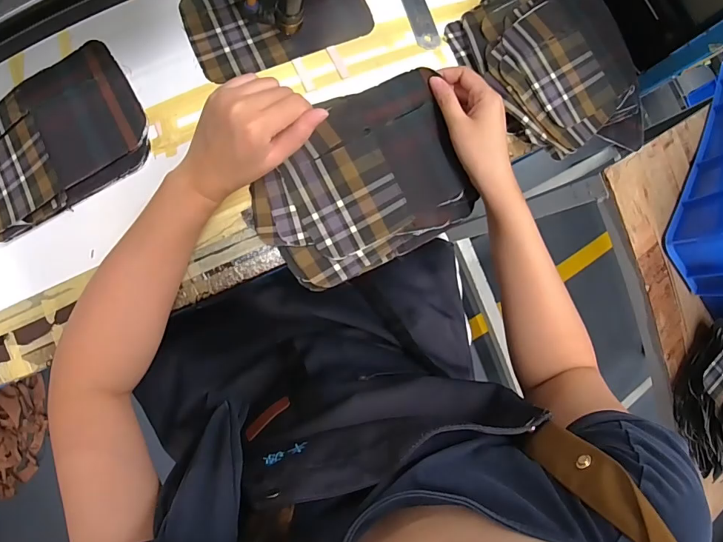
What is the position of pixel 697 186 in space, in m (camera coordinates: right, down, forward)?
(0.527, -0.106, 0.559)

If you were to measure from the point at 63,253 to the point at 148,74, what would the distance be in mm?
202

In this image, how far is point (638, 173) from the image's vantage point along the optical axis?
55.7 cm

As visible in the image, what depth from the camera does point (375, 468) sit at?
1.022 feet

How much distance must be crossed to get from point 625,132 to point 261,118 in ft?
1.54

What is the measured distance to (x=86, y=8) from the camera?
261 millimetres

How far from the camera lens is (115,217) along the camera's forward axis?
0.39m

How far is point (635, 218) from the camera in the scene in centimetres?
55.7

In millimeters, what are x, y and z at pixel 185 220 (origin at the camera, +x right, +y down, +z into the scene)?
(-146, -40, 357)

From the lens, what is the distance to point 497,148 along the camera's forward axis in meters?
0.41

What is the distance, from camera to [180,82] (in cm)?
40.2

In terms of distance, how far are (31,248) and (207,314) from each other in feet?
1.09

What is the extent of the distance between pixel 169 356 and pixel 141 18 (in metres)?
0.45

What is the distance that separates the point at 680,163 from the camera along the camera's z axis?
23.00 inches

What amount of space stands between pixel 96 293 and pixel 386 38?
1.285ft

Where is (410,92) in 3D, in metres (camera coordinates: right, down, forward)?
(0.053, -0.182, 0.442)

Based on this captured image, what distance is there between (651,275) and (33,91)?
2.608 feet

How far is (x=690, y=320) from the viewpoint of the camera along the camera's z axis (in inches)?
22.61
